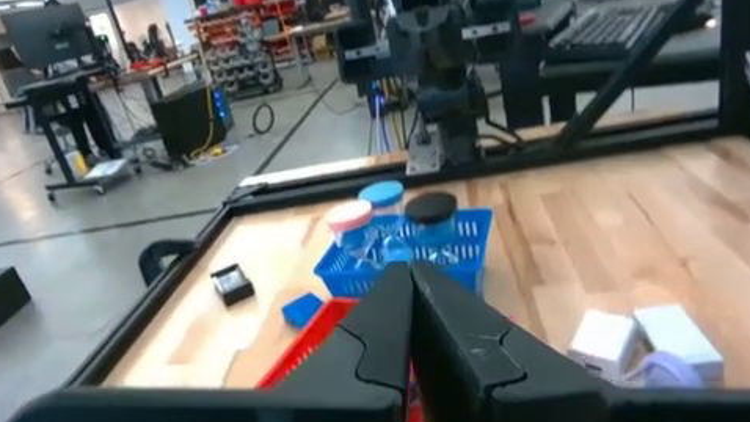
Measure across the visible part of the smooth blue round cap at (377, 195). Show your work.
True size ~ 4.1 cm
Endpoints: (363, 199), (404, 189)
Size in pixels = sqrt((404 - 363)**2 + (199 - 189)**2) = 42 px
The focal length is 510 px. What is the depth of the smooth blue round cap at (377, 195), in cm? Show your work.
Distance from the camera = focal length * true size / size in pixels = 510 * 4.1 / 42 = 49.8 cm
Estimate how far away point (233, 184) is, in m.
3.574
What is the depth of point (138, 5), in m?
5.039
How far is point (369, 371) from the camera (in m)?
0.061
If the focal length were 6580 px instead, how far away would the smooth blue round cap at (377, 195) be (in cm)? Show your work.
Distance from the camera = focal length * true size / size in pixels = 6580 * 4.1 / 42 = 642.3 cm
